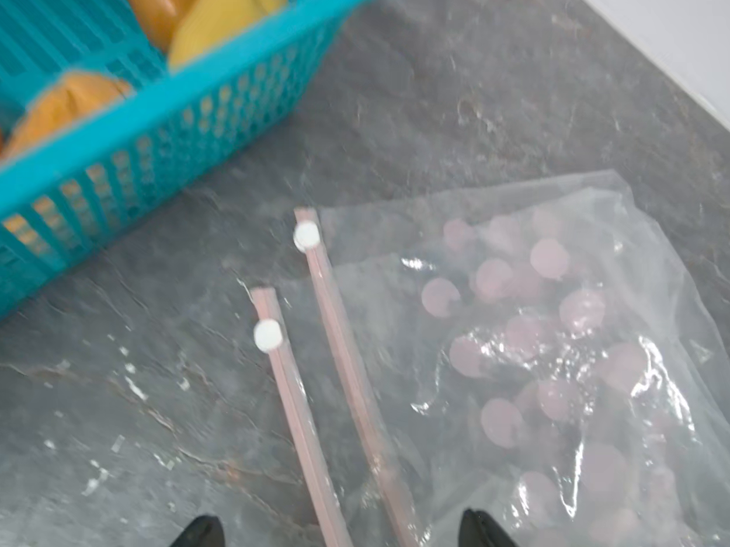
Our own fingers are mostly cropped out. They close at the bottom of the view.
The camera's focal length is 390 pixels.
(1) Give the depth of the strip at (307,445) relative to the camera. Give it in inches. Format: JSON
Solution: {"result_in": 8.2}
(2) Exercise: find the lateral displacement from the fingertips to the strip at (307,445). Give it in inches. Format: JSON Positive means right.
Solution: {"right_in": -0.8}
